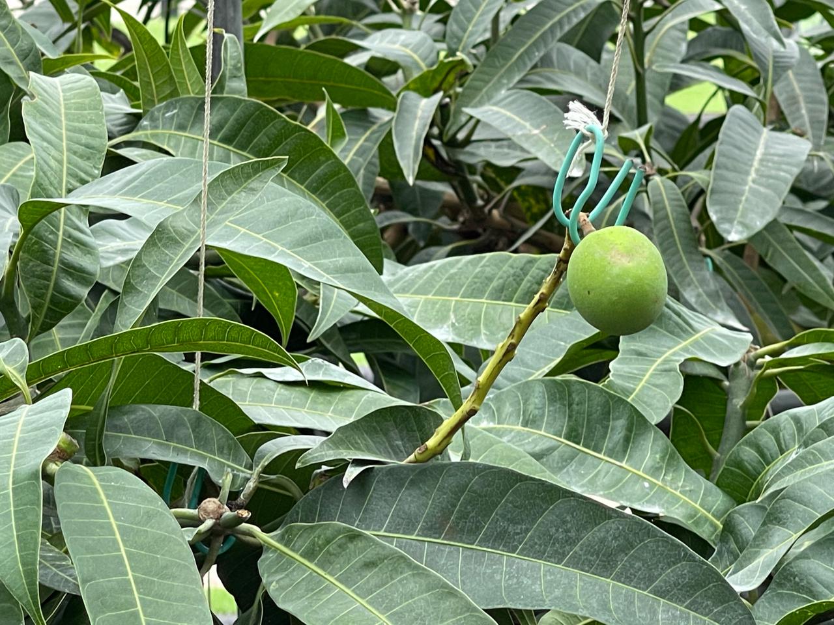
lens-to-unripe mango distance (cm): 79.9
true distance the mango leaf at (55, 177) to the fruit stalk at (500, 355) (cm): 35.6
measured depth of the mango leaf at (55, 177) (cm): 102.2
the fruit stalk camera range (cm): 85.6
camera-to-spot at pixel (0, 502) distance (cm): 78.2
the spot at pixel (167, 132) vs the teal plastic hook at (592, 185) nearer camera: teal plastic hook at (592, 185)
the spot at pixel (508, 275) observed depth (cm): 117.6
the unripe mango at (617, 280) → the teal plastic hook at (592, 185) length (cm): 6.3
